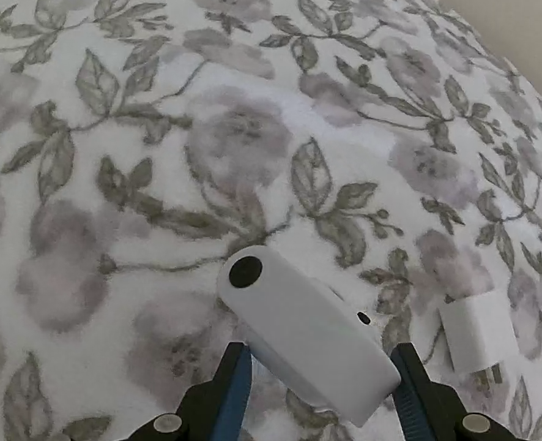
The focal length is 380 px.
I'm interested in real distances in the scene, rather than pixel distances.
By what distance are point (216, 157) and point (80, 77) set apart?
0.353 feet

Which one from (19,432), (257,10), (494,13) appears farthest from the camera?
(494,13)

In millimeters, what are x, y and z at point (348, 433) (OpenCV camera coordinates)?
(36, 104, 160)

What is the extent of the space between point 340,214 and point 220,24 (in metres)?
0.17

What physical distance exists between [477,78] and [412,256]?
0.24 metres

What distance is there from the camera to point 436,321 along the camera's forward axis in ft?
0.65

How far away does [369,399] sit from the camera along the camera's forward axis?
8.6 centimetres

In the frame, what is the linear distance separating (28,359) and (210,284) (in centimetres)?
9.6

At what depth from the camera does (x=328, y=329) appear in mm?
85

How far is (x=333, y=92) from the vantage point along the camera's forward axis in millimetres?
252

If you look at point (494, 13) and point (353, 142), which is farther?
point (494, 13)

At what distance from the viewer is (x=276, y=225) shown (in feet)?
0.65

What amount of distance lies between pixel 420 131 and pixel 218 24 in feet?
0.56

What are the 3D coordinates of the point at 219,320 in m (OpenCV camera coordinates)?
(-0.024, 0.046, 0.169)

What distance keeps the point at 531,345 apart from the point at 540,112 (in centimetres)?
29.2

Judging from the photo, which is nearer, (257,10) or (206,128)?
(206,128)

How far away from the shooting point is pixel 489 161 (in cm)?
27.4

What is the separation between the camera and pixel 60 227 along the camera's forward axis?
0.17 metres

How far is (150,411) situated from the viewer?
14.3 centimetres

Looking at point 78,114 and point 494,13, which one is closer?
point 78,114

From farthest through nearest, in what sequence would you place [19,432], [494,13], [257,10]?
[494,13] > [257,10] > [19,432]

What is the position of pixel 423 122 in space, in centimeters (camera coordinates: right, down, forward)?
(11.5, -7.8, 26.7)

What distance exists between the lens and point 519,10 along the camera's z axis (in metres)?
0.35
